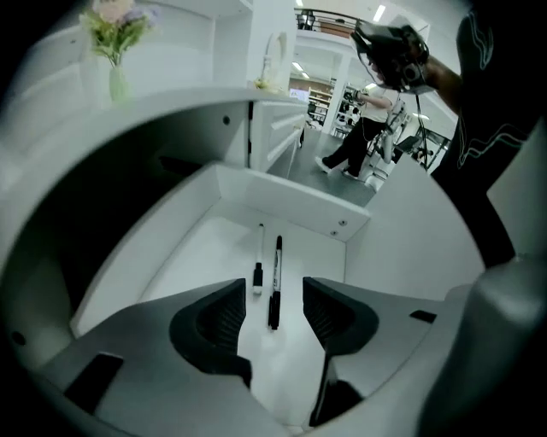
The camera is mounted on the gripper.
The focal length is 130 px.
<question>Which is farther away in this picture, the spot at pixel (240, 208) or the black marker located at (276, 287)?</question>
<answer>Probably the spot at pixel (240, 208).</answer>
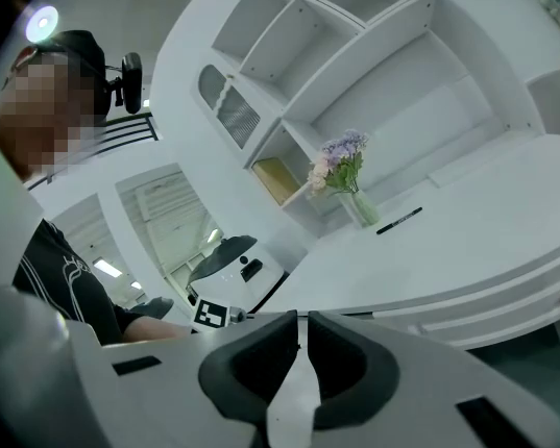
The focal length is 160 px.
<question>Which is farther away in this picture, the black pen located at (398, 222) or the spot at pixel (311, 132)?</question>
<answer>Probably the spot at pixel (311, 132).</answer>
